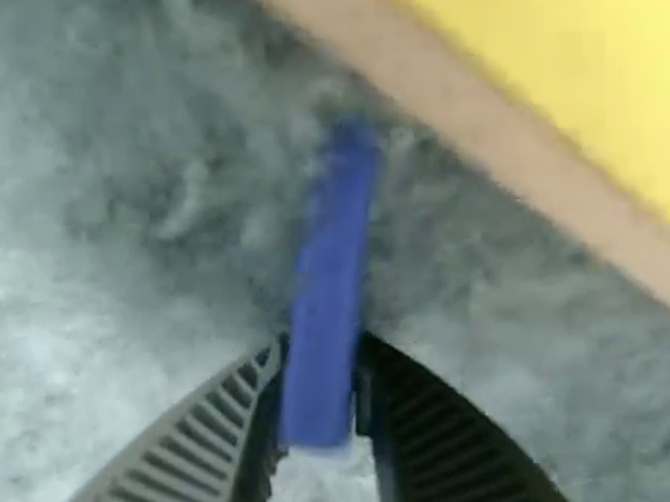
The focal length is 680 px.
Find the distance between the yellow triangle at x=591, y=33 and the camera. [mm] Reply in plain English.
Approximately 97mm.
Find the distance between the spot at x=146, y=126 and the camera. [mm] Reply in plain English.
Approximately 107mm.
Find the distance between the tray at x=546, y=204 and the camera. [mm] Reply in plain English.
Approximately 111mm.
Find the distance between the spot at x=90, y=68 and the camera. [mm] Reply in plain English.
Approximately 103mm.
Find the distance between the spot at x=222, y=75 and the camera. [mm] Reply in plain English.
Approximately 103mm.
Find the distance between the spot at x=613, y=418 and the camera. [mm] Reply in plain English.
Approximately 145mm.
